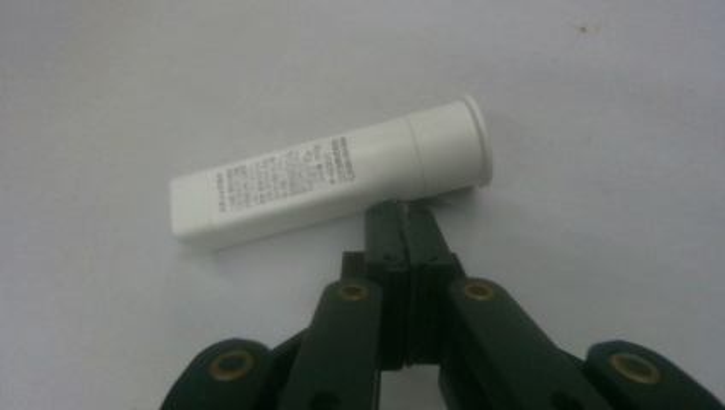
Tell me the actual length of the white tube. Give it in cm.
9.0
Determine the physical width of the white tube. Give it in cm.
2.2
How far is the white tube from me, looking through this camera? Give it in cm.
10.0
